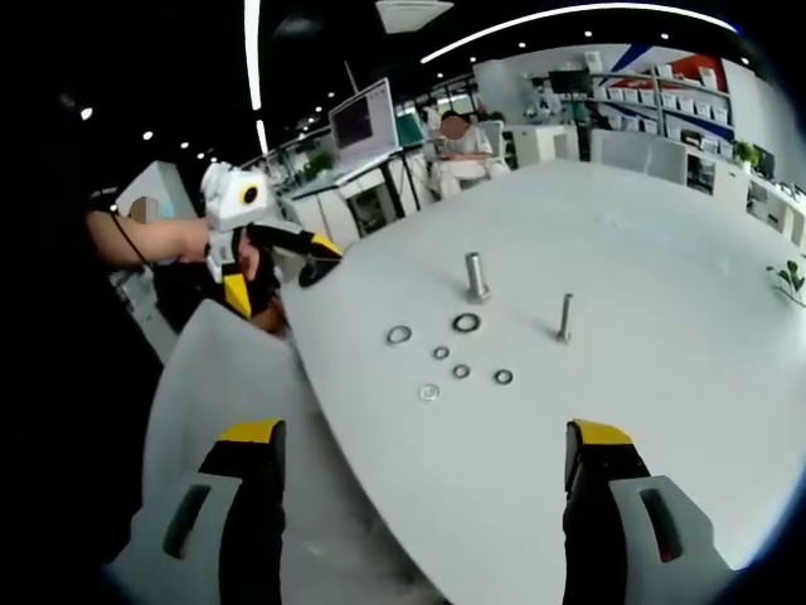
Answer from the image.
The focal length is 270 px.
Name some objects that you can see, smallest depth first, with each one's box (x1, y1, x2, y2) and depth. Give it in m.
- black rubber ring: [494, 369, 514, 386], 0.248 m
- metal bolt: [466, 252, 490, 304], 0.336 m
- computer monitor: [329, 78, 399, 163], 0.724 m

